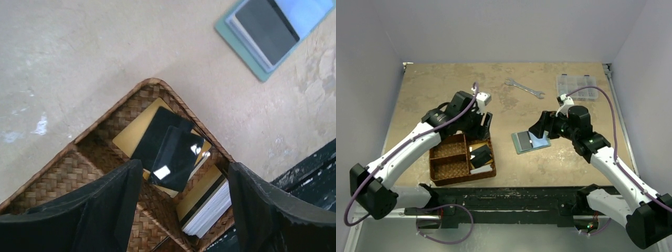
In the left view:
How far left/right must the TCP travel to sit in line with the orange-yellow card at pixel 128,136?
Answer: 8.3 cm to the left
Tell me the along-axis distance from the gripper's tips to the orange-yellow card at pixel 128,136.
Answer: 11.1 cm
